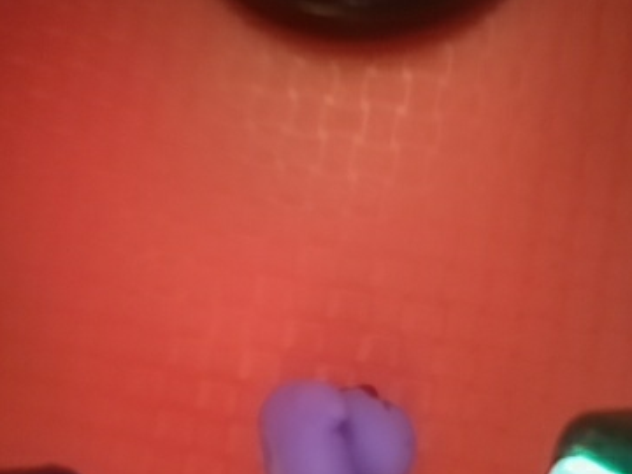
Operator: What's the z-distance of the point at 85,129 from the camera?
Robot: Around 141 mm
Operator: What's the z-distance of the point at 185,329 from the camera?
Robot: Around 130 mm
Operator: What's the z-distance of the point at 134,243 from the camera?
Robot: Around 135 mm
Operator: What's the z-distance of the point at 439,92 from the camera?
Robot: Around 135 mm
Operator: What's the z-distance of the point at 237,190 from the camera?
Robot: Around 135 mm
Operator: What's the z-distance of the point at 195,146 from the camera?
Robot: Around 138 mm
